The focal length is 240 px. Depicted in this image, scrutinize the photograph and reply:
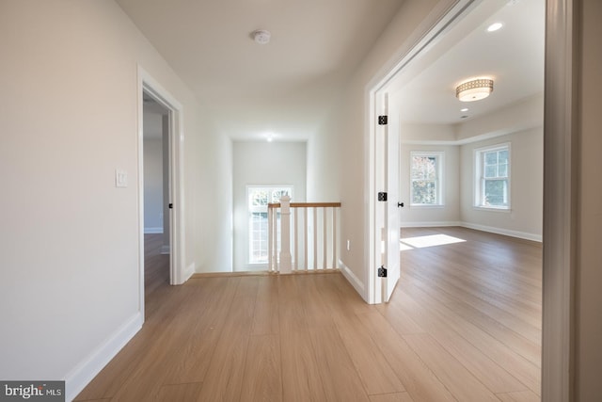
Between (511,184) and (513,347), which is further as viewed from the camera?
(511,184)

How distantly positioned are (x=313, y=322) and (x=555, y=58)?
1986mm

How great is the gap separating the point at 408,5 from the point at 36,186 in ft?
7.67

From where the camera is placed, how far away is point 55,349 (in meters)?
1.19

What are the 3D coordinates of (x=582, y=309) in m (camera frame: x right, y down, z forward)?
(0.85, 0.33, 0.74)

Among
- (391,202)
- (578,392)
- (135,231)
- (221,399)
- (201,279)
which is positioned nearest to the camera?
(578,392)

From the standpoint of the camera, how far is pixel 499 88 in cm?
393

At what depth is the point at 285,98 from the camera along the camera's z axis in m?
3.49

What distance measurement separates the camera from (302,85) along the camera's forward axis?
304 cm

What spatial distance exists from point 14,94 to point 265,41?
1.66 metres

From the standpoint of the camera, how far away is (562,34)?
75cm

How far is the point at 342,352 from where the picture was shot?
1598mm

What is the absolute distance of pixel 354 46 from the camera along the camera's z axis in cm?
220

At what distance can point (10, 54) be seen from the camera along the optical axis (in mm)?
995

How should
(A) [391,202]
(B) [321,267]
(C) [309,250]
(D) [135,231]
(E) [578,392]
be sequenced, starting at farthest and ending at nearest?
(C) [309,250]
(B) [321,267]
(A) [391,202]
(D) [135,231]
(E) [578,392]

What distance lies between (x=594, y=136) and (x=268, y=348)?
1.84 m

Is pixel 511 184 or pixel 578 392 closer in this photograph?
pixel 578 392

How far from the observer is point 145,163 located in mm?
6969

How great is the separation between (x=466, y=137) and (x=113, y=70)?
7011 millimetres

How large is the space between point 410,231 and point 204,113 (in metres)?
5.48

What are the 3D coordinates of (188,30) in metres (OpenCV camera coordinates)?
(-0.90, -1.36, 1.95)

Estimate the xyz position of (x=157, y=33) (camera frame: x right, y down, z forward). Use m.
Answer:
(-1.16, -1.36, 1.98)

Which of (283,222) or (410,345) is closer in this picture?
(410,345)
